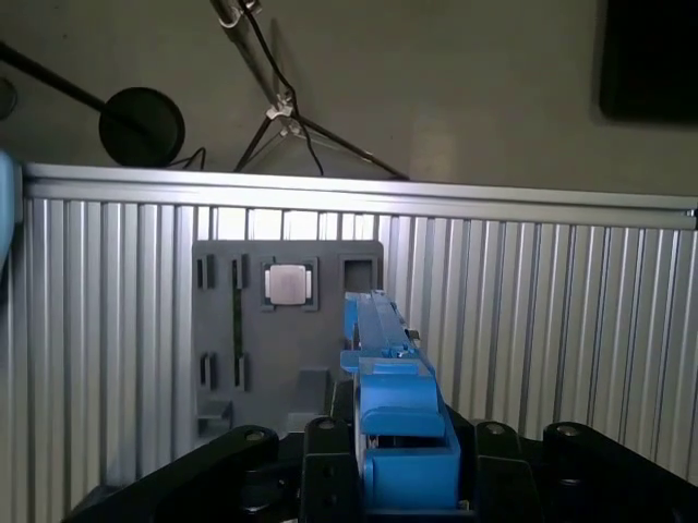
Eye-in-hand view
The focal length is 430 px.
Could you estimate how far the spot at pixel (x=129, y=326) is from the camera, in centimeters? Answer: The depth is 47 centimeters.
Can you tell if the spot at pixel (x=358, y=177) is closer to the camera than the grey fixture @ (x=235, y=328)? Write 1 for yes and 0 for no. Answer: 0
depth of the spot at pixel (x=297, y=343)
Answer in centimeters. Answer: Roughly 48 centimeters.
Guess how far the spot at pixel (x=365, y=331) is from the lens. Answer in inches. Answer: Roughly 7 inches.
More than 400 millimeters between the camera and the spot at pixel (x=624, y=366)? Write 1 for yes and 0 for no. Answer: 1
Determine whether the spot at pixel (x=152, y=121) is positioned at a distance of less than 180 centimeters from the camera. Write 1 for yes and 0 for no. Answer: 1
